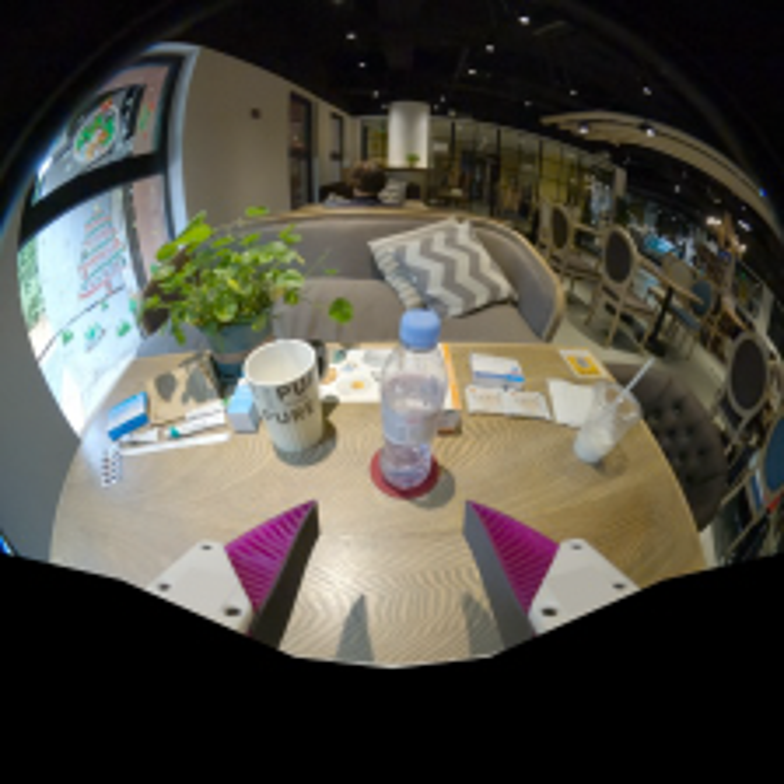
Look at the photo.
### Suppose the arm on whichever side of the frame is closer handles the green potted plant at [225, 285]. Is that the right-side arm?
No

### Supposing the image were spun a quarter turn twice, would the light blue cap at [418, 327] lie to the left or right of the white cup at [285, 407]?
Left

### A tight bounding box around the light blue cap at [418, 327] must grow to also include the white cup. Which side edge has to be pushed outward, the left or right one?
Left

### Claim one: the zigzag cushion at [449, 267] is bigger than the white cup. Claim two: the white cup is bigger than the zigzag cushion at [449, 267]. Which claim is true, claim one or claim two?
Claim one

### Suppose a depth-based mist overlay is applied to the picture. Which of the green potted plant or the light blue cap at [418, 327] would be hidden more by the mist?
The green potted plant

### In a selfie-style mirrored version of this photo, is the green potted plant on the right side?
Yes

